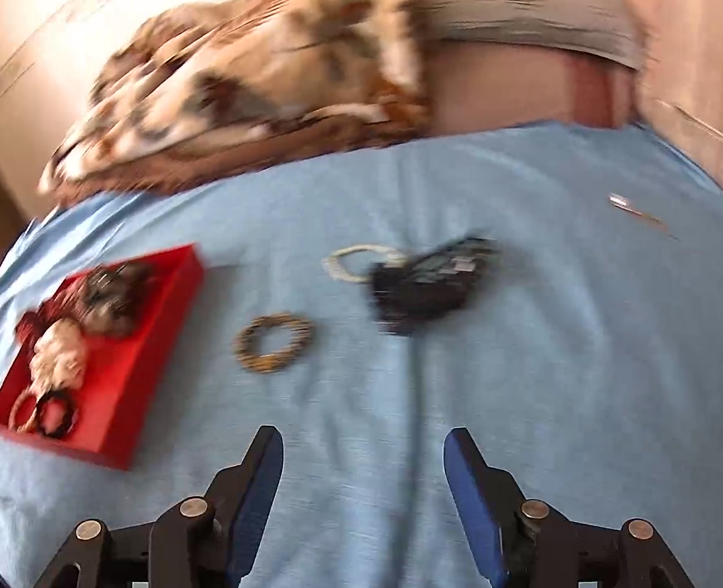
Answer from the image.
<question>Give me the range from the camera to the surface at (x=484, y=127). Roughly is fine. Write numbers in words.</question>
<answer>Fifty-four centimetres.</answer>
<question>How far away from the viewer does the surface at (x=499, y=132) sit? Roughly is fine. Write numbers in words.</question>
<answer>Fifty-two centimetres.</answer>
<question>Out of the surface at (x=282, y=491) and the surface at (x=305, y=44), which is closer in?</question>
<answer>The surface at (x=282, y=491).</answer>
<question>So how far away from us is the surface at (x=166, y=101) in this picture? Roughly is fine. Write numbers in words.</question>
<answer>Forty-nine centimetres.</answer>
